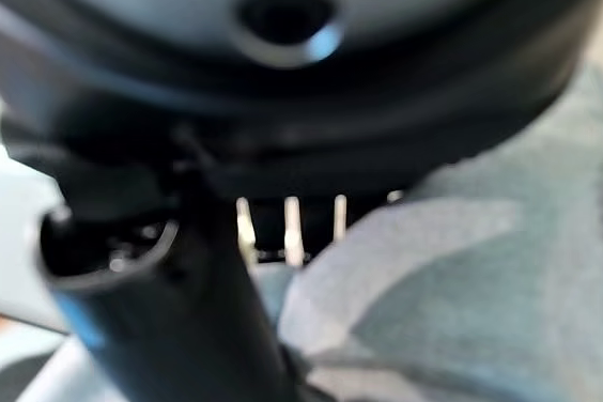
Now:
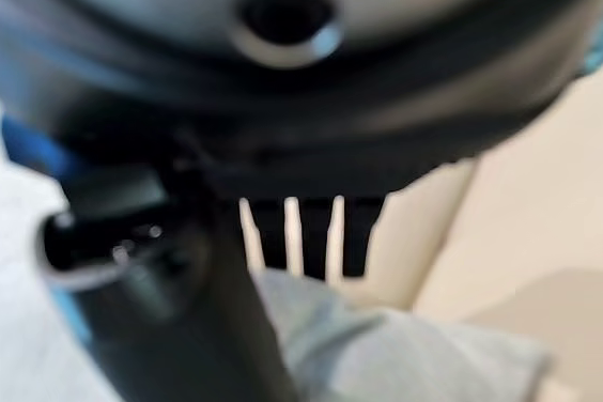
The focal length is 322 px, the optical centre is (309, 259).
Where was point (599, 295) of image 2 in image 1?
out of view
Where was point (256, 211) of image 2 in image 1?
on the gripper
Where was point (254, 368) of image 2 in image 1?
on the gripper
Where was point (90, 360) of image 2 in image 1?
on the gripper
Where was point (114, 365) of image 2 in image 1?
on the gripper
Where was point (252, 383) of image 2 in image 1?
on the gripper
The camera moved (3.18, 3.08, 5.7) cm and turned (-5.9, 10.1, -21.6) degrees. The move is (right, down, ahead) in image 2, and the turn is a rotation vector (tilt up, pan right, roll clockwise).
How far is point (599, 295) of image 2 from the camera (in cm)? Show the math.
In image 1: out of view, so can't triangulate
Depth by eye ≈ 20.9 cm
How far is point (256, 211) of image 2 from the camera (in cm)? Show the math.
In image 1: it moves with the camera, so can't triangulate
Depth by eye ≈ 11.5 cm
